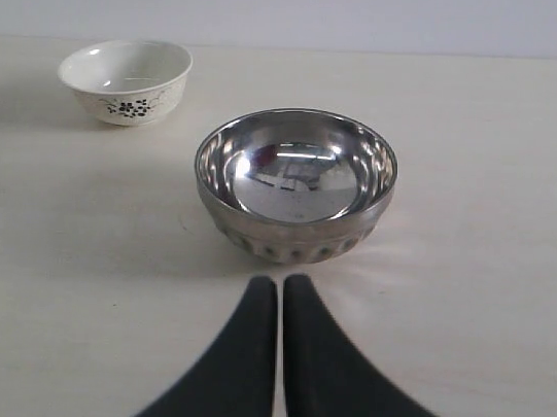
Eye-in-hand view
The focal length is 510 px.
the surface at [110, 296] camera distance - 340mm
point-to-point distance the surface at [289, 322]–the white bowl seen at [127, 79] - 510mm
viewer distance to the white bowl seen at [127, 79] - 550mm
camera range gap the surface at [65, 64] over the surface at [289, 322] - 398mm
measured depth of the surface at [49, 285] - 347mm
the surface at [411, 42]-the surface at [63, 157] closer to camera - the surface at [63, 157]
sensor-to-surface at [61, 414] distance - 280mm
